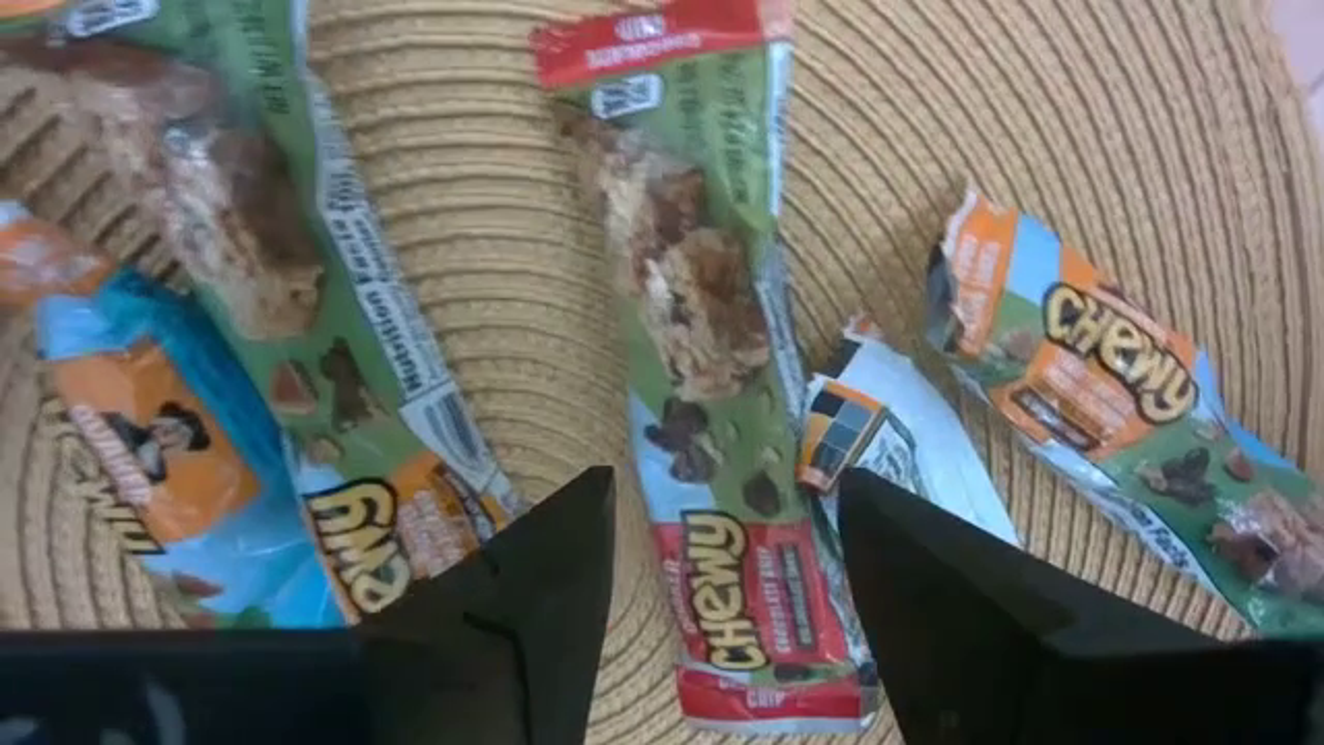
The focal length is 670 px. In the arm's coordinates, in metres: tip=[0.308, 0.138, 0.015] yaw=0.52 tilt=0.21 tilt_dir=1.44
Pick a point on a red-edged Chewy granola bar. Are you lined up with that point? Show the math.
Red-edged Chewy granola bar: at (704, 354)
Where the gripper would land: (720, 477)
Offset right in the picture: about -0.003 m
Offset up in the picture: about 0.021 m
Picture right, in the arm's axes = (cos(yaw), sin(yaw)) = (cos(0.52), sin(0.52)) = (0.868, 0.497)
Picture up, in the arm's axes = (-sin(yaw), cos(yaw)) = (-0.497, 0.868)
Move = offset right * picture right + offset up * picture up = -0.003 * (0.868, 0.497) + 0.021 * (-0.497, 0.868) = (-0.013, 0.017) m
New position = tip + move = (0.308, 0.138) + (-0.013, 0.017) = (0.295, 0.155) m
Distance to move = sqrt((-0.013)^2 + 0.017^2) = 0.021 m
Lined up (within 0.02 m)? 0.021 >= 0.02, so no
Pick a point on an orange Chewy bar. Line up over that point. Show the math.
Orange Chewy bar: at (1095, 394)
Where the gripper would land: (720, 477)
Offset right in the picture: about 0.071 m
Offset up in the picture: about 0.012 m
Picture right, in the arm's axes = (cos(yaw), sin(yaw)) = (cos(0.52), sin(0.52)) = (0.868, 0.497)
Picture up, in the arm's axes = (-sin(yaw), cos(yaw)) = (-0.497, 0.868)
Move = offset right * picture right + offset up * picture up = 0.071 * (0.868, 0.497) + 0.012 * (-0.497, 0.868) = (0.056, 0.046) m
New position = tip + move = (0.308, 0.138) + (0.056, 0.046) = (0.364, 0.184) m
Distance to move = sqrt(0.056^2 + 0.046^2) = 0.072 m
Lined up already (within 0.02 m)? 0.072 >= 0.02, so no
